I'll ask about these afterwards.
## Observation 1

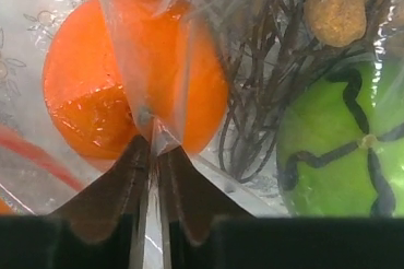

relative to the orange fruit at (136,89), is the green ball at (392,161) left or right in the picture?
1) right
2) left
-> 1
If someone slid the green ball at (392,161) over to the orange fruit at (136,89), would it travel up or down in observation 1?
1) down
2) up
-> 2
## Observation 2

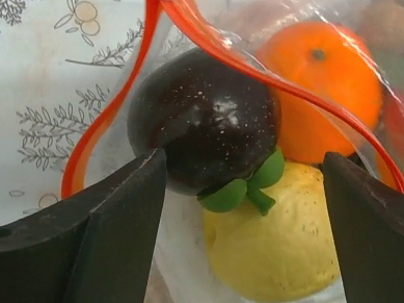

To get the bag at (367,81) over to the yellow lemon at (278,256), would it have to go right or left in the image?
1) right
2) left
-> 2
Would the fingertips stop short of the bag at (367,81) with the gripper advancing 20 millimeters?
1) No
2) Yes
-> 2
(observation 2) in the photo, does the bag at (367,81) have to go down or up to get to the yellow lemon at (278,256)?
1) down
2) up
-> 1
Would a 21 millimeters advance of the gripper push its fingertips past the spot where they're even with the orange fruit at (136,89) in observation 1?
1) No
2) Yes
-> 2
